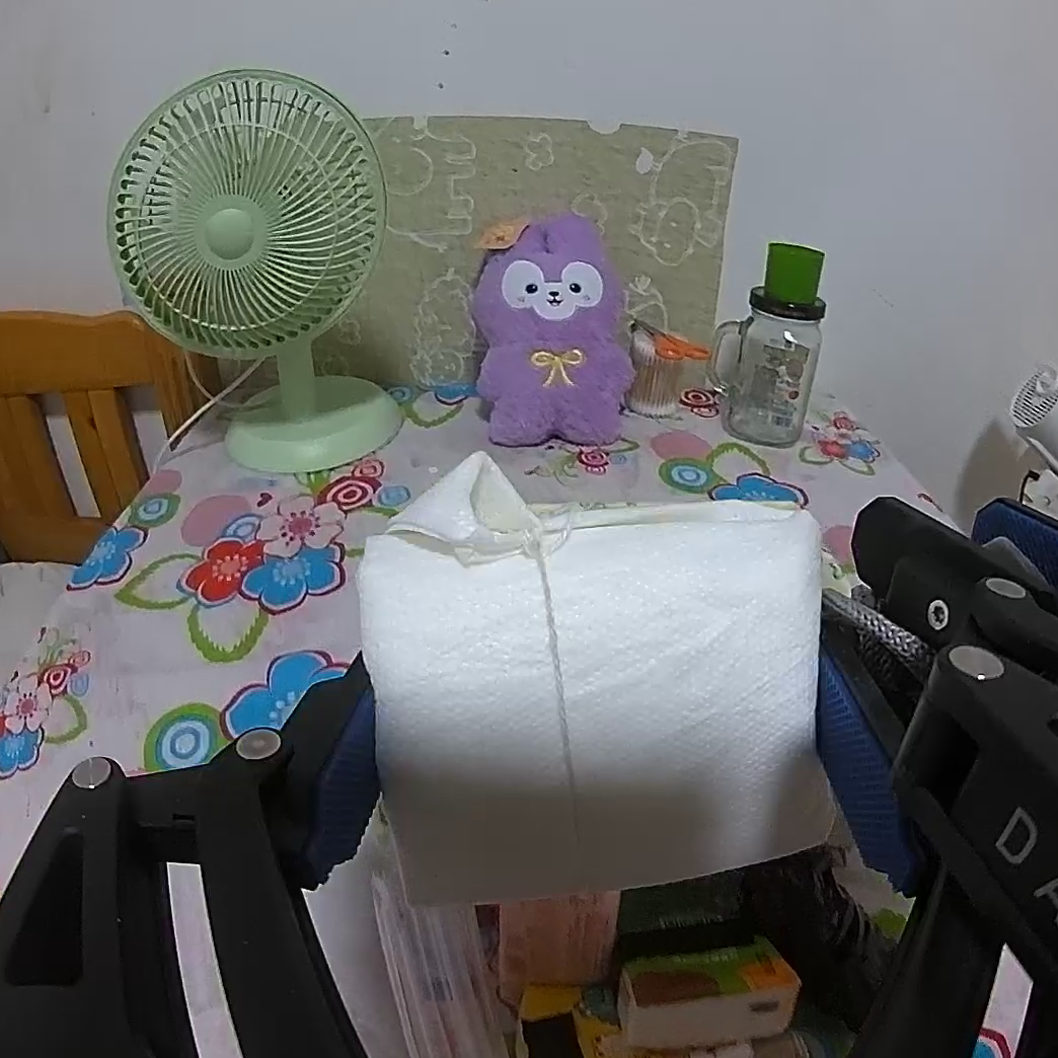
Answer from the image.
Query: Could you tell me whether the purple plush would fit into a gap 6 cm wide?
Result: no
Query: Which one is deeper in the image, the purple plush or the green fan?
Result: purple plush
